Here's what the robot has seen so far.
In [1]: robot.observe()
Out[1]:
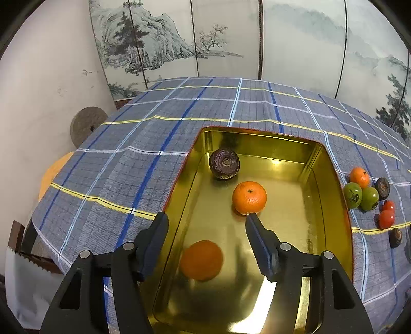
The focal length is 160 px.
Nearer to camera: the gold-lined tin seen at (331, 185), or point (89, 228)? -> the gold-lined tin seen at (331, 185)
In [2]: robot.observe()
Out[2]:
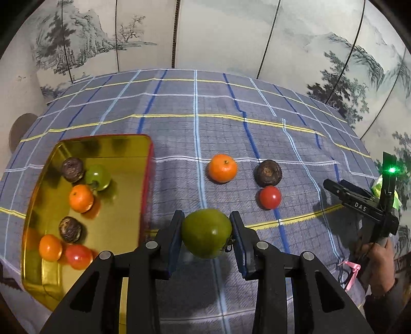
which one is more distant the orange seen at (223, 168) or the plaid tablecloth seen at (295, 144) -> the plaid tablecloth
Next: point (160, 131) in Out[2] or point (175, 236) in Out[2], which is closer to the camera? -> point (175, 236) in Out[2]
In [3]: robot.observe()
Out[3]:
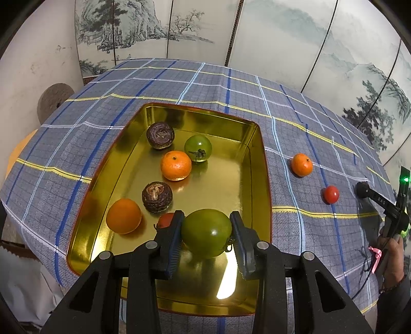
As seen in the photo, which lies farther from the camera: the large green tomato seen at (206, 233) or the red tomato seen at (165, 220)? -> the red tomato
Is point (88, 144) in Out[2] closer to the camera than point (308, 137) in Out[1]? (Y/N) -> Y
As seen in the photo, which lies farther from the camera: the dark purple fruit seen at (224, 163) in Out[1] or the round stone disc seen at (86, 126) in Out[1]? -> the round stone disc
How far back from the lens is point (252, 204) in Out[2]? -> 20.9 cm
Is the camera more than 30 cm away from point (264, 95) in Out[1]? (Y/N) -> Y
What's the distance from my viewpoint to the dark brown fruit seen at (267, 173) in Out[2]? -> 21.7 cm
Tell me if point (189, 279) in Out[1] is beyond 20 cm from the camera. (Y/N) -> N
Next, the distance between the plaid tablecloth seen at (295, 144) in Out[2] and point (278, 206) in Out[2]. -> 17.0 cm
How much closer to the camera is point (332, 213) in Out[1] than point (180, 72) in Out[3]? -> 27.8 cm
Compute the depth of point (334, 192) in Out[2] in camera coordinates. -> 19.8 cm
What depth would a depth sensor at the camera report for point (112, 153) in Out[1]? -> 26.6 cm
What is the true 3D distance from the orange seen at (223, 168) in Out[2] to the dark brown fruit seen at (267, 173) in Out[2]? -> 7.0 cm
